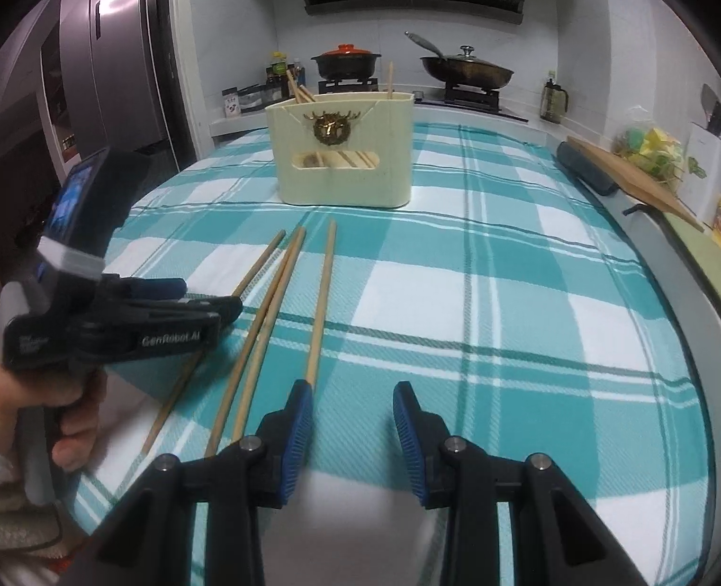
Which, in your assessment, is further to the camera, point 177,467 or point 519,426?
point 519,426

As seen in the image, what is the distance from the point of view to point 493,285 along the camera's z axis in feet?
0.721

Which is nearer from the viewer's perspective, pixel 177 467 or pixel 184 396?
pixel 177 467

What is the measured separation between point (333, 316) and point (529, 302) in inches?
6.08

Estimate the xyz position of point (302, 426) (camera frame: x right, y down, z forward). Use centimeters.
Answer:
(-2.1, 4.9, 9.8)

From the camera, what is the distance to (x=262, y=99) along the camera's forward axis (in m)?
0.857

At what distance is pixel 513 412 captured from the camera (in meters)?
0.142

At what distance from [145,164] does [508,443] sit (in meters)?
0.231

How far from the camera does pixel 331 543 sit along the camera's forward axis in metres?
0.096

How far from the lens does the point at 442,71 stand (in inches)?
27.49

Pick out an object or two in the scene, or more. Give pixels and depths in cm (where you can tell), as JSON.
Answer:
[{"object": "fridge", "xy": [104, 78]}, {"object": "wooden board", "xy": [635, 177]}, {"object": "black pot", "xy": [348, 64], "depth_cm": 76.3}, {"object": "pan", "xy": [469, 71]}, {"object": "table", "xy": [545, 286], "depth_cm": 21.8}]

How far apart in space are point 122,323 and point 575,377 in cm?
25.9

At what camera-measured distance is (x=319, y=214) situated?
30.8 centimetres

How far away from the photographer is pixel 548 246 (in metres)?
0.262

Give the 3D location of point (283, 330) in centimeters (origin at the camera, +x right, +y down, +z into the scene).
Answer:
(-5.2, 2.5, 19.4)

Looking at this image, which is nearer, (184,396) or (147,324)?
(147,324)

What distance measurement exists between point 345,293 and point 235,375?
10.0 centimetres

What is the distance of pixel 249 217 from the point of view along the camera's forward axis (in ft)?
1.055
